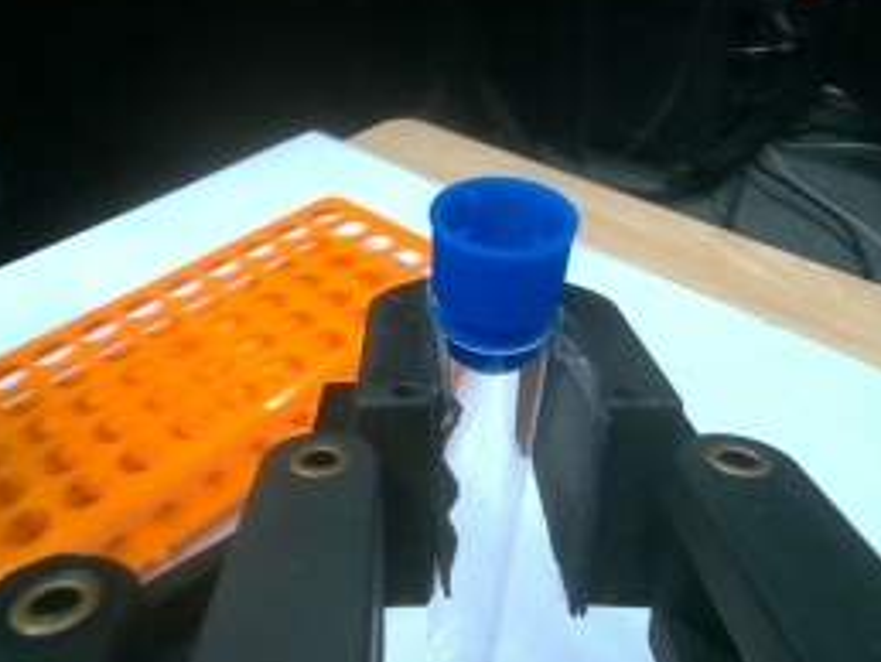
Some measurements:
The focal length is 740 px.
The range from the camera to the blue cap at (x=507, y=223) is 7 centimetres.
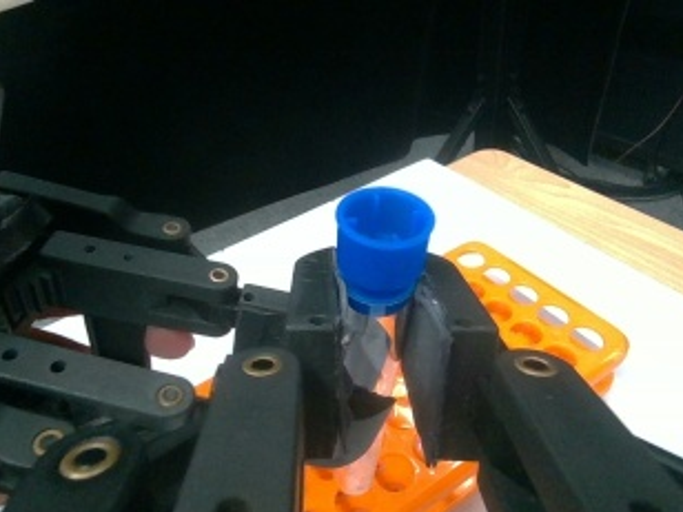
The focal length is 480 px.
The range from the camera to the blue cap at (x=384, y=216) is 7 centimetres.
